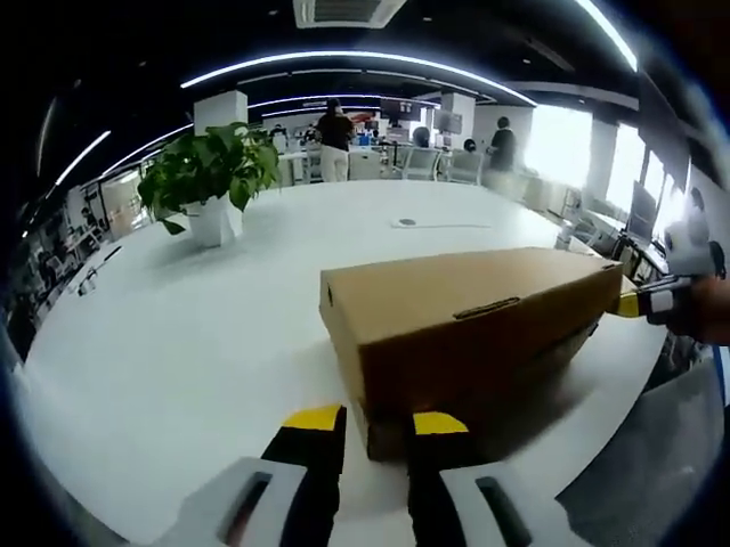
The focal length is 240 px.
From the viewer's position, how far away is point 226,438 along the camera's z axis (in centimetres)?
16.9

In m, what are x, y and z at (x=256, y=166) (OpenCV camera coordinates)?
(-0.273, -0.293, 0.443)

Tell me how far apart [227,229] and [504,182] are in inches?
133.69

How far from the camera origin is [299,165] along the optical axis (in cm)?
277.0

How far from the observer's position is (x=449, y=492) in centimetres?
4.7

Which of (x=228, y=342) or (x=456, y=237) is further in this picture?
(x=456, y=237)

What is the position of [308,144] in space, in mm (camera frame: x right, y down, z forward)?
(-825, -1857, 2453)

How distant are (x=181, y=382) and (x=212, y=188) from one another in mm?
373

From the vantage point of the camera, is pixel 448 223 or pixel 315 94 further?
pixel 315 94

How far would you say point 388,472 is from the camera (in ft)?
0.535

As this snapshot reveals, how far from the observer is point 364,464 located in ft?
0.553

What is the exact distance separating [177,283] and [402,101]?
3.401 m

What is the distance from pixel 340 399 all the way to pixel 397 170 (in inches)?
116.04

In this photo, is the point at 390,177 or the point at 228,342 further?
the point at 390,177

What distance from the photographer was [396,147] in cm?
273.3

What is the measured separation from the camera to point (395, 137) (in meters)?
2.828

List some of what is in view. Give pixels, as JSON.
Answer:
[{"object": "lid", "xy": [456, 299]}]

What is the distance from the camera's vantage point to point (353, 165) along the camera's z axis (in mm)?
2676
